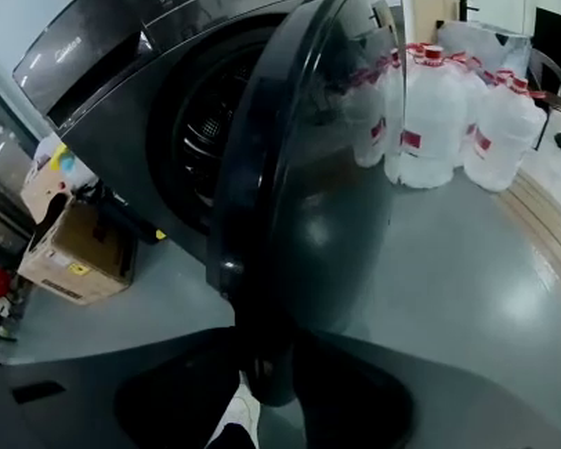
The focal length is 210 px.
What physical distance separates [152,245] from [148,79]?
1124 mm

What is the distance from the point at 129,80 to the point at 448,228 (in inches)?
38.46

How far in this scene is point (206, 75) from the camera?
0.792 ft

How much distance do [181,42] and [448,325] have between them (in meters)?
0.886

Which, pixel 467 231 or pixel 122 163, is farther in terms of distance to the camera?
pixel 467 231

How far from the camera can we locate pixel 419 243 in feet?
2.223

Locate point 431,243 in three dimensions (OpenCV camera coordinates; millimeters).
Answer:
(547, 68, 662)

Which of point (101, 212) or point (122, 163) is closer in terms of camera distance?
point (122, 163)

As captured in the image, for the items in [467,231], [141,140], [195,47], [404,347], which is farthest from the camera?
[467,231]

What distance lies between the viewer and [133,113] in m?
0.238

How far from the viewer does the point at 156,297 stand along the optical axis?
2.906 feet

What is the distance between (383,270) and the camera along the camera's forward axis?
2.188 ft

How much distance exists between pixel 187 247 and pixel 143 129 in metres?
0.302

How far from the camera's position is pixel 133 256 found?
1079mm

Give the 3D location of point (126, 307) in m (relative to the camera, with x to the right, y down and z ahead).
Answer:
(-0.808, 0.435, 0.899)

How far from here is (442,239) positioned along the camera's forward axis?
25.91 inches

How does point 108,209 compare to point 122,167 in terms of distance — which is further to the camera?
point 108,209

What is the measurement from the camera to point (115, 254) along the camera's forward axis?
946mm

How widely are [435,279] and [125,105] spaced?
0.887 meters

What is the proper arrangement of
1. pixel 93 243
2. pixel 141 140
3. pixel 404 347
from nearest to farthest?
pixel 141 140, pixel 404 347, pixel 93 243

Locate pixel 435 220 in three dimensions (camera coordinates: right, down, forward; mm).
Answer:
(604, -18, 708)

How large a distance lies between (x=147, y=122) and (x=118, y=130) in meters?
0.047

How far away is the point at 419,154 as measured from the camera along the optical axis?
69.3cm
